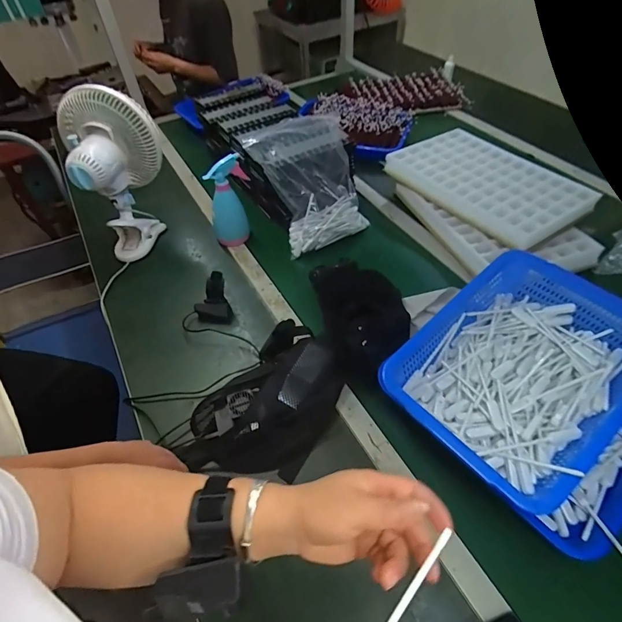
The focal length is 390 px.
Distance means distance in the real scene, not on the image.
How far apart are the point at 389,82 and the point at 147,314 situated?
118.7 centimetres

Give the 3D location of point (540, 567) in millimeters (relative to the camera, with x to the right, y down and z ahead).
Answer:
(385, 429, 649)

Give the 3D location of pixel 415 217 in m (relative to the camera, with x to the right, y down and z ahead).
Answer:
(0.256, -0.228, 0.946)

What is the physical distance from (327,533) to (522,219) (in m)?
0.77

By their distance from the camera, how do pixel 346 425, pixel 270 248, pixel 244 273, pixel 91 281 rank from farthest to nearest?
1. pixel 91 281
2. pixel 270 248
3. pixel 244 273
4. pixel 346 425

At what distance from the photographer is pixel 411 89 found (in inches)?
53.06

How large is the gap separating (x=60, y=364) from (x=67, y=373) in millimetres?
28

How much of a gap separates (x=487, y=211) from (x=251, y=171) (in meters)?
0.55

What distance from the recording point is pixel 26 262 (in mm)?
1432

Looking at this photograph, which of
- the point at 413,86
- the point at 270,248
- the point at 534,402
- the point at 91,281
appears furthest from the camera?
the point at 91,281

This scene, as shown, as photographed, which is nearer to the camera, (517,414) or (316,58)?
(517,414)

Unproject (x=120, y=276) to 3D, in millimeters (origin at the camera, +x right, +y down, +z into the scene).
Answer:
(-436, -79, 887)

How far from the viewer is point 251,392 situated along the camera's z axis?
0.61 m

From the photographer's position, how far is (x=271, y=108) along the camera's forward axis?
3.380 feet

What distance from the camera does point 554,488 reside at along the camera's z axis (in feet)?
1.54

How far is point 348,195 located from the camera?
0.92 meters

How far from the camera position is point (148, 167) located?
0.88 m

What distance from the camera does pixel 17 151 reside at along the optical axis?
1.50 metres

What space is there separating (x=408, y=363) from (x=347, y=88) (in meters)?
1.11

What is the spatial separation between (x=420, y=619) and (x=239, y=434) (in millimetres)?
331

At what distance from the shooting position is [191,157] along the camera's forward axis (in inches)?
52.08

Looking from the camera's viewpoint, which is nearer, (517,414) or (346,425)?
(517,414)

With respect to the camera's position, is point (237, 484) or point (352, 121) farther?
point (352, 121)
